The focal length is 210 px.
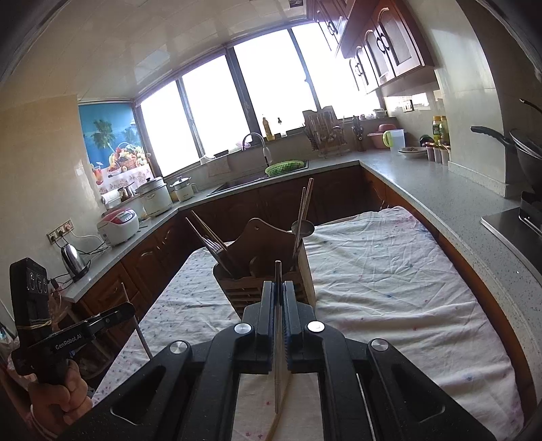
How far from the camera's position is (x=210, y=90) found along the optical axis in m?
1.633

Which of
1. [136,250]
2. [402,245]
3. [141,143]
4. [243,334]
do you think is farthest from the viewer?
[141,143]

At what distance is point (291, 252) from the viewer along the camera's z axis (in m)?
0.323

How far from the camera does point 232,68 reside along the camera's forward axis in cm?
148.7

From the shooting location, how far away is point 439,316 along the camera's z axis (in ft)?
0.734

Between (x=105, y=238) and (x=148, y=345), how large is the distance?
3.638ft

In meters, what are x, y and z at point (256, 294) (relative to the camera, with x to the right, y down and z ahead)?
(-0.029, 0.097, 0.313)

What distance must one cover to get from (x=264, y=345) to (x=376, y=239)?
1.535 feet

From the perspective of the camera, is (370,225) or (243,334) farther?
(370,225)

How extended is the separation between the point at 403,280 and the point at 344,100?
179.3 cm

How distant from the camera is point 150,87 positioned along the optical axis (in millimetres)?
1599

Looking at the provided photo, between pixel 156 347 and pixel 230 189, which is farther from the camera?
pixel 230 189

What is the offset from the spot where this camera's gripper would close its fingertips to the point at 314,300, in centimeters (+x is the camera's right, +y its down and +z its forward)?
(6.8, 8.3, 22.0)

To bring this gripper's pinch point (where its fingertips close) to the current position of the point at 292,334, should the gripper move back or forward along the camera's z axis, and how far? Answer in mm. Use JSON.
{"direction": "back", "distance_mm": 58}

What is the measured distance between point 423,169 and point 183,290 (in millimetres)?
988

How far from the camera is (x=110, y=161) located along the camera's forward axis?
1.438 metres

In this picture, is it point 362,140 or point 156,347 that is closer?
point 156,347

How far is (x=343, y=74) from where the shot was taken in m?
1.403

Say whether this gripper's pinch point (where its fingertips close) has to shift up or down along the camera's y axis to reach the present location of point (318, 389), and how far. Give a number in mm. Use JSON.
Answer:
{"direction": "down", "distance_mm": 168}

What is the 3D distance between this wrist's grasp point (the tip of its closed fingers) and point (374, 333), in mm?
227

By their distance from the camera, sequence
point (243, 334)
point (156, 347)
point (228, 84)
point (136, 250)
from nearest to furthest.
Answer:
1. point (243, 334)
2. point (156, 347)
3. point (136, 250)
4. point (228, 84)

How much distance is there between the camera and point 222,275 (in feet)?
1.052

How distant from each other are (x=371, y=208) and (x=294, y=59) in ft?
5.010

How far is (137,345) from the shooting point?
321 mm

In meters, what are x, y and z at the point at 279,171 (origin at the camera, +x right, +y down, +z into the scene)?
(0.028, -0.405, 1.345)

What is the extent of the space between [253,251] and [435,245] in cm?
39.2

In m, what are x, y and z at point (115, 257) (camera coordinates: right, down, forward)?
(-0.872, 0.137, 0.887)
